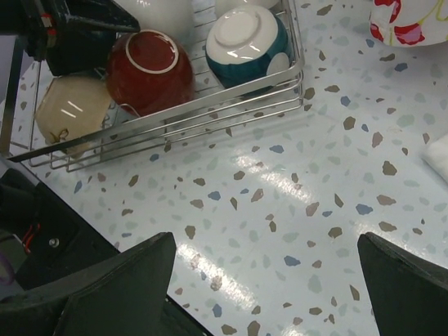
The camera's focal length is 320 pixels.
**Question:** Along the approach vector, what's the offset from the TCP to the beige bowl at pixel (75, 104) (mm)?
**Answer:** 261 millimeters.

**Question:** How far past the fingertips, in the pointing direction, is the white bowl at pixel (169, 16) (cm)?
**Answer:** 38.3 centimeters.

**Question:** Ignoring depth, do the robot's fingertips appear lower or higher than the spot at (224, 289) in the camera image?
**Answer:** Higher.

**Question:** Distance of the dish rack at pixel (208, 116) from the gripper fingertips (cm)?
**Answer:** 35.9 centimeters.

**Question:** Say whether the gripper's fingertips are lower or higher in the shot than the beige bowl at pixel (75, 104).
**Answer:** Lower.

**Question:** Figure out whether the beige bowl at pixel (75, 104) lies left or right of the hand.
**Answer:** Left.

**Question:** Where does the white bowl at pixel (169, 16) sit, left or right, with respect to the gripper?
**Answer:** Left.

